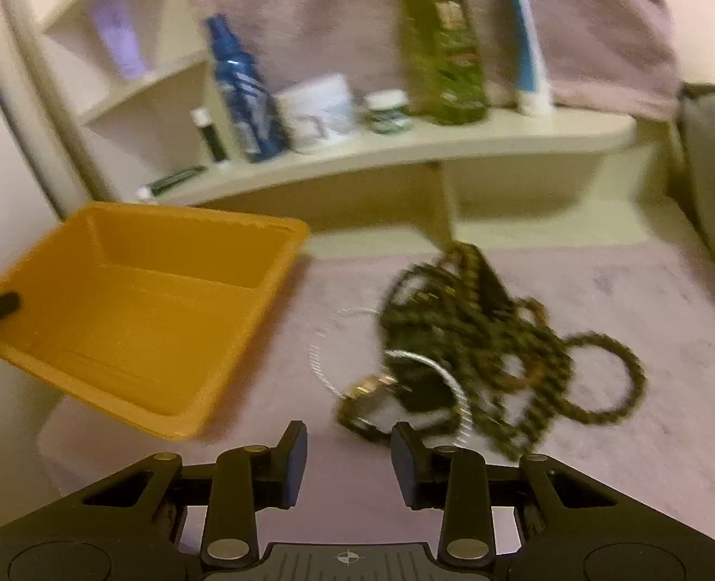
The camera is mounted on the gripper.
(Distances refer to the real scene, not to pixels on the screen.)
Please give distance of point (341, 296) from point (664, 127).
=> 35.3 cm
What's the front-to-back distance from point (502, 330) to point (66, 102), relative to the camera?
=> 9.6 cm
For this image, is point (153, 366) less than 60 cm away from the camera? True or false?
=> True
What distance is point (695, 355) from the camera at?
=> 19.3 cm
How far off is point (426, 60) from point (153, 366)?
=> 32.9 cm
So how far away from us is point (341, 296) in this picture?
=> 33.4 cm
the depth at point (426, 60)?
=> 28.2 cm
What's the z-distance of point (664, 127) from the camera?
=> 28.7 cm
